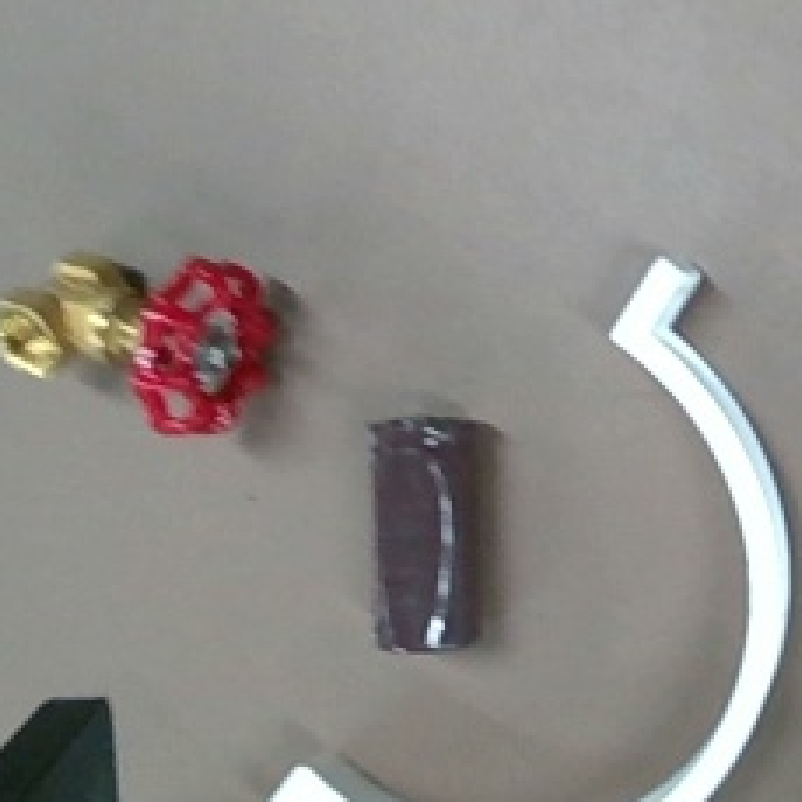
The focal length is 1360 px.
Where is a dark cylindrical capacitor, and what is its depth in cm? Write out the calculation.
Location: (425, 534)
Edge pixels: (432, 418), (432, 653)
Apparent size = 653 - 418 = 235 px
True size ~ 6.3 cm
Depth = focal length * true size / apparent size = 1360 * 6.3 / 235 = 36.5 cm
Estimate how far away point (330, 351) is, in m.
0.402
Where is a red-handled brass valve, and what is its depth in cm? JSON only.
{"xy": [155, 344], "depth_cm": 36.4}
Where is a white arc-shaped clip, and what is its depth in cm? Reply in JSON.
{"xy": [768, 611], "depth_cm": 34.6}
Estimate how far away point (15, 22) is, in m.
0.434
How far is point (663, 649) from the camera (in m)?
0.374
